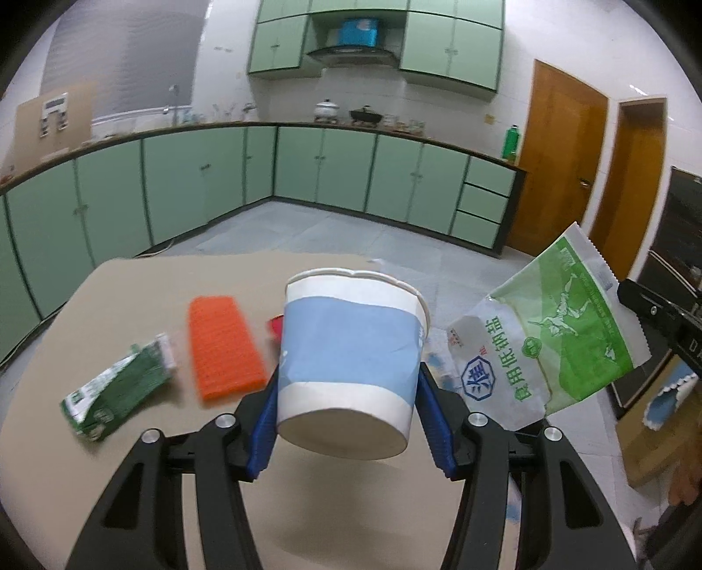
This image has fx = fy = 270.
(1) What's the front-to-back distance from pixel (352, 508) to pixel (305, 195), relative to the camera?
[1] 108 centimeters [2] 212 centimeters [3] 28 centimeters [4] 55 centimeters
Solution: 2
(2) Distance of pixel (395, 130) from the lens?
[1] 184 centimeters [2] 124 centimeters
Solution: 1
(3) How distant is pixel (395, 130) from pixel (352, 508)?
[1] 473 centimeters [2] 159 centimeters [3] 329 centimeters [4] 229 centimeters
Solution: 4
(4) Distance from camera: which is greater, pixel (349, 199) or pixel (251, 447)?
[1] pixel (251, 447) [2] pixel (349, 199)
Solution: 2
(5) Between pixel (305, 195) and pixel (488, 284), what's the distance?
[1] 249 centimeters [2] 170 centimeters
Solution: 2
